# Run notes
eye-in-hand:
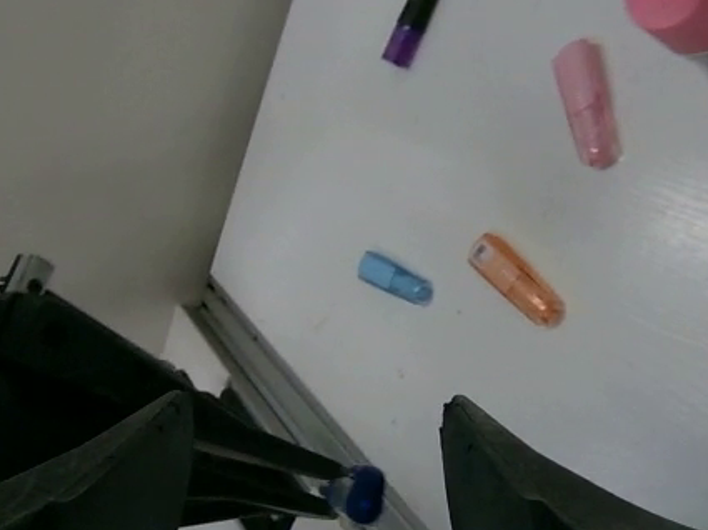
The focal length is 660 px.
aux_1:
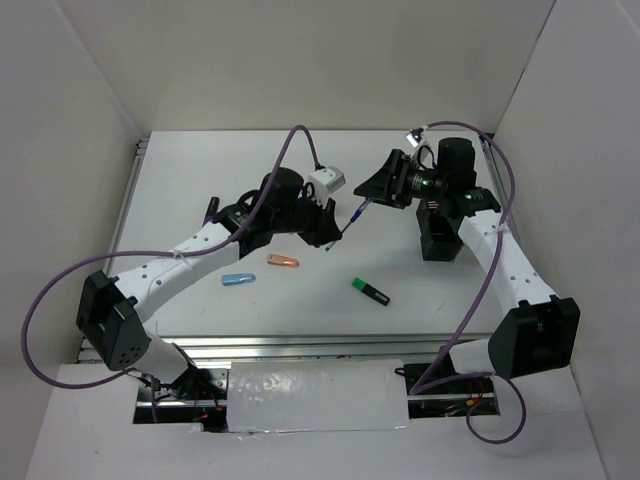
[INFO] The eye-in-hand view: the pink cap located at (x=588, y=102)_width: 2.8 cm.
